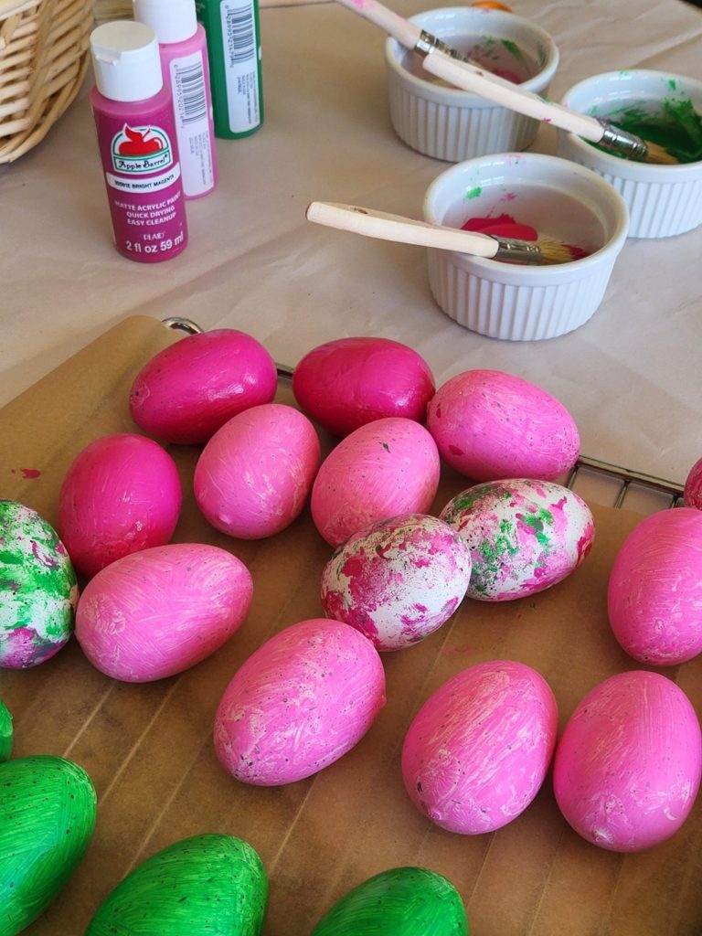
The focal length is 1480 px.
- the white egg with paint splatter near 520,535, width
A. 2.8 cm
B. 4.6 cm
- B
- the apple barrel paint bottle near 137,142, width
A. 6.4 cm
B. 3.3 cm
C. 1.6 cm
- B
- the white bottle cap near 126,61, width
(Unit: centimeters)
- 2.8 cm
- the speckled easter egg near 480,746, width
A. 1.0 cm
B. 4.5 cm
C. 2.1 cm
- B
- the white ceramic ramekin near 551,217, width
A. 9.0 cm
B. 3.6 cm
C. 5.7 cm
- A
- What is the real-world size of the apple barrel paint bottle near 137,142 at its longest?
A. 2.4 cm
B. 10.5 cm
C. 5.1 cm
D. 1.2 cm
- B
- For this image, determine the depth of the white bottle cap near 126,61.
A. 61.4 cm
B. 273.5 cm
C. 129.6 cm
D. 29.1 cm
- A
